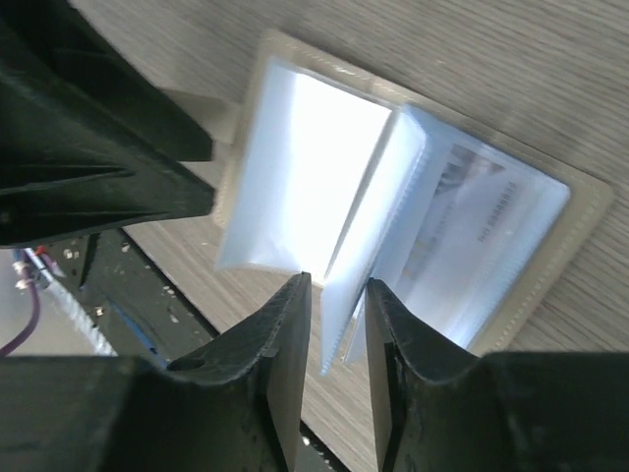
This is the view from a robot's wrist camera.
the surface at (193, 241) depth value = 0.283 m
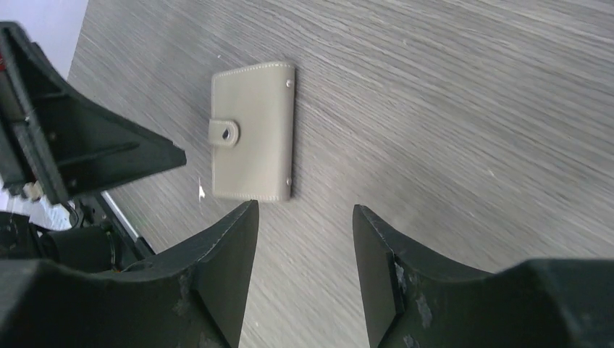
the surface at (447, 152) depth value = 0.188 m
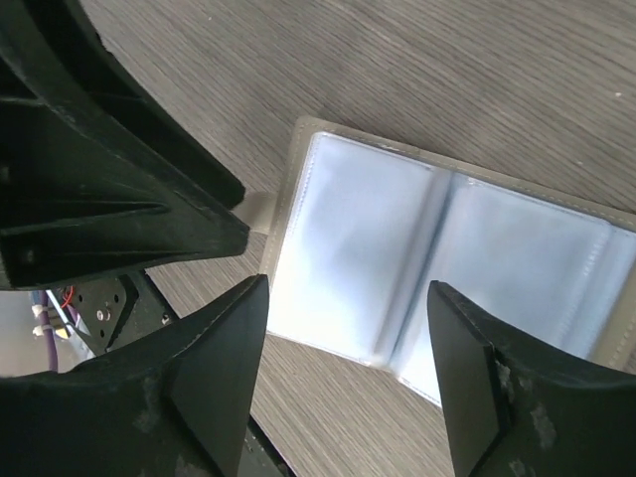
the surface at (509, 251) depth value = 0.159 m
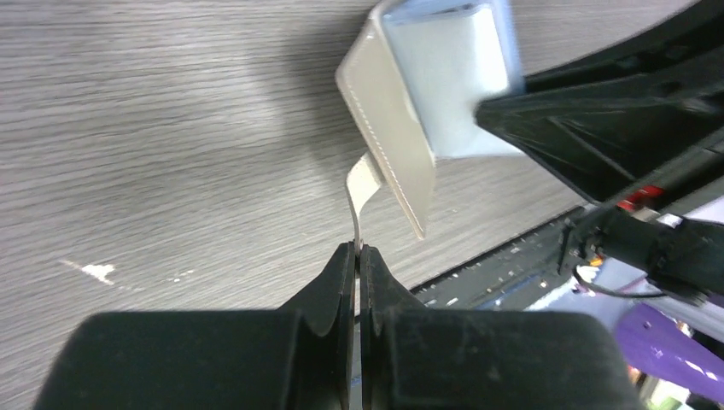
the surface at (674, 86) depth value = 0.142 m
